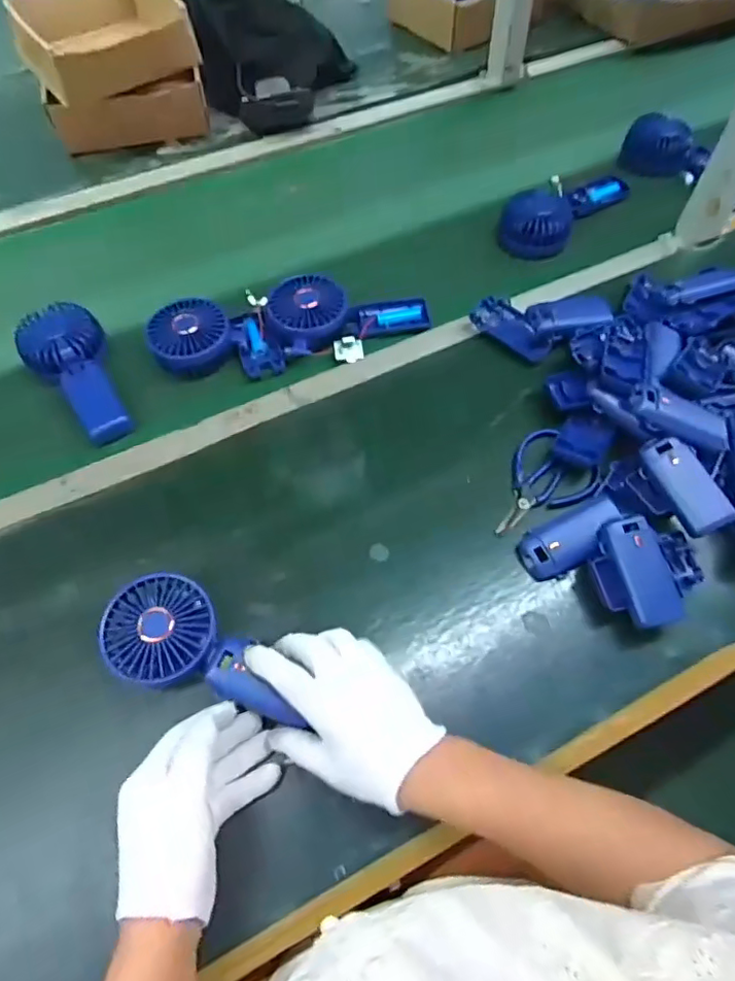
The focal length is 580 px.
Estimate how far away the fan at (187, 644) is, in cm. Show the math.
Opposite edges: (102, 658), (303, 718)
Actual size: about 16.5 cm
Apparent size = sqrt((303 - 102)^2 + (718 - 658)^2) = 210 px
Depth = focal length * actual size / apparent size = 580 * 16.5 / 210 = 45.6 cm
